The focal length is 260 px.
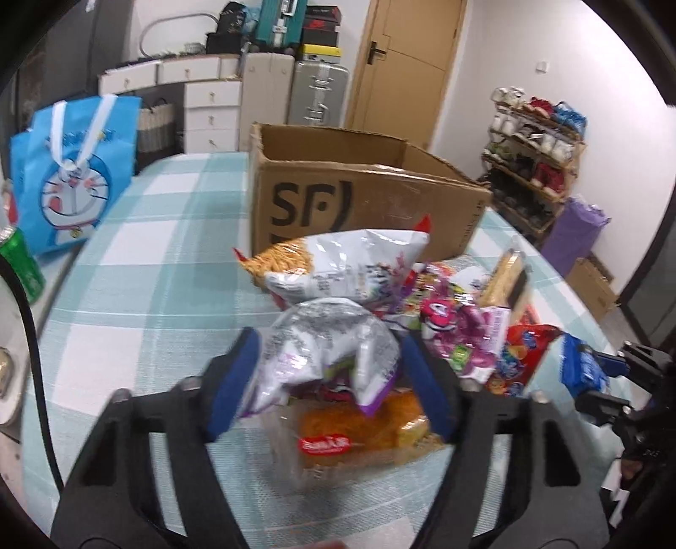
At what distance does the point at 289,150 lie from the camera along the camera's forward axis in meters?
0.289

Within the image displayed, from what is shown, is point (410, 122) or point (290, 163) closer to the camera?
point (290, 163)

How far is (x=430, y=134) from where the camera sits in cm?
250.1

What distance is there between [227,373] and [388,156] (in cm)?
33.5

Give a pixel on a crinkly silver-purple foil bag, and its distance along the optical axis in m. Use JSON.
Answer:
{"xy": [325, 359], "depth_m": 0.103}

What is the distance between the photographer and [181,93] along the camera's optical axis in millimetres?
1416

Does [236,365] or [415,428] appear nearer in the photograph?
[236,365]

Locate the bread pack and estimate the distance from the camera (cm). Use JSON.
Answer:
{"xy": [359, 435], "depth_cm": 10.2}

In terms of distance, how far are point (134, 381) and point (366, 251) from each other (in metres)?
0.175

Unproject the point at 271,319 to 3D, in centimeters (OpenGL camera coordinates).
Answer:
(-4.8, -4.3, -20.0)

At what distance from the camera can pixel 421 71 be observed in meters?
1.962

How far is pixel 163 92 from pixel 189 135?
2.312ft

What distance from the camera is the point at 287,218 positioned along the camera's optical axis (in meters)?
0.176

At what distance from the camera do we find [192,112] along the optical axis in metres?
1.317

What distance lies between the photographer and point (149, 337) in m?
0.158

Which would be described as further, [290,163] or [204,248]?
[204,248]

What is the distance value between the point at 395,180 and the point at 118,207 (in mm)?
368

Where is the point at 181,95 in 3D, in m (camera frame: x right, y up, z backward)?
(-1.134, 1.286, -1.415)

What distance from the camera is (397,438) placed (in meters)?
0.105
